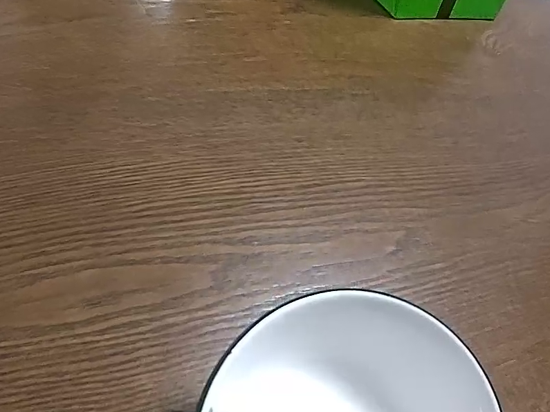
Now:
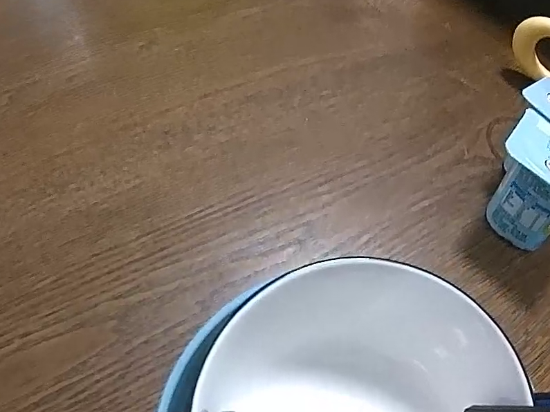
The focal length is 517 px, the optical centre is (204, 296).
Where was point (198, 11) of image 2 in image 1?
[455, 192]
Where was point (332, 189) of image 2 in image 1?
out of view
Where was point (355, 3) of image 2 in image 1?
out of view
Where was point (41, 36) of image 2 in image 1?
[255, 153]
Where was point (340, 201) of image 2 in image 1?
out of view
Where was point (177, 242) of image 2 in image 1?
out of view
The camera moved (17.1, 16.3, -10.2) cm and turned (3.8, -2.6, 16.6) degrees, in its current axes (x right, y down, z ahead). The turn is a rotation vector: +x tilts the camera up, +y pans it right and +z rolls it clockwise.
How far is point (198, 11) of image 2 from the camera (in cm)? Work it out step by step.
In image 1: (455, 192)
Lens distortion: too large to triangulate
Estimated depth: about 42.5 cm
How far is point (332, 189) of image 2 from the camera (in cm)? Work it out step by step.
In image 1: out of view, so can't triangulate
Estimated depth: about 31.7 cm
